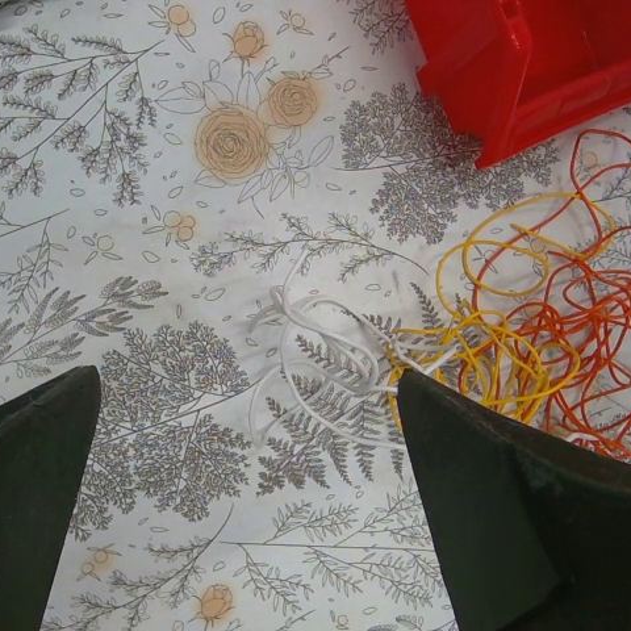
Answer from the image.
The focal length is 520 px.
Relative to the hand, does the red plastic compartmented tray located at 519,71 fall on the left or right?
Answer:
Right
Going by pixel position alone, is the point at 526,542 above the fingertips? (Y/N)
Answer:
N
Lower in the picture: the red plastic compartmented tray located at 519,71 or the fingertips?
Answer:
The fingertips
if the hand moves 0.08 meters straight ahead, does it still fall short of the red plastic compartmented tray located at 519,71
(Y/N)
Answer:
Y
